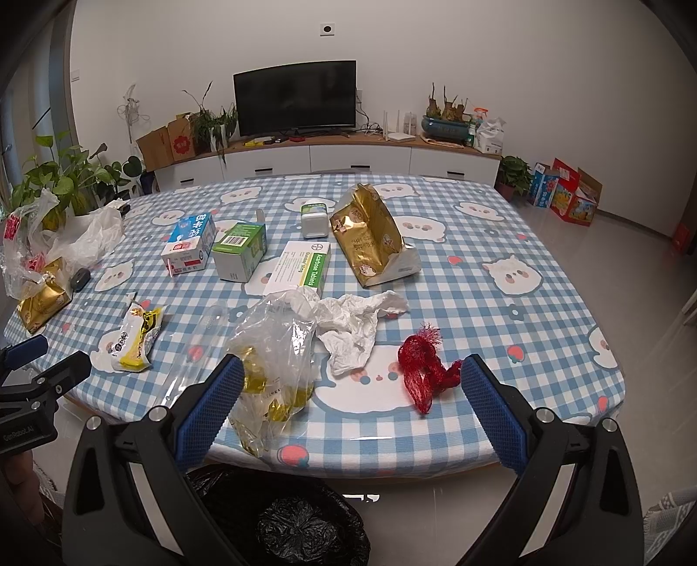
From this vantage point, how far off is the spot at x=314, y=141? In meters, please. Reply in plain English. In this image, the depth of the spot at x=314, y=141 is roughly 1.36 m.
Say whether the spot at x=380, y=193 sits closer to the lens than the spot at x=502, y=158 does. yes
What's the depth of the spot at x=543, y=207 in this frame? In meters, please. Reply in plain English. Looking through the camera, the spot at x=543, y=207 is about 1.67 m away.
Tell me the distance from the camera to the spot at x=156, y=126. In meters, please. Reply in plain English. The depth of the spot at x=156, y=126 is 1.30 m.
Find the distance between the spot at x=286, y=490 and the camera. In meters, please. Reply in plain English. The camera sees the spot at x=286, y=490 at a depth of 0.38 m.
Tell me how far into the scene the spot at x=542, y=390 sits, measured from the camera. In meters, please. Reply in plain English. Along the camera's viewing axis, the spot at x=542, y=390 is 0.22 m out.
I need the actual distance from the spot at x=380, y=193 to the spot at x=314, y=141, not the on-screen one. In meters, please. Reply in plain English. Measured in 3D, the distance from the spot at x=380, y=193 to the spot at x=314, y=141 is 1.06 m.
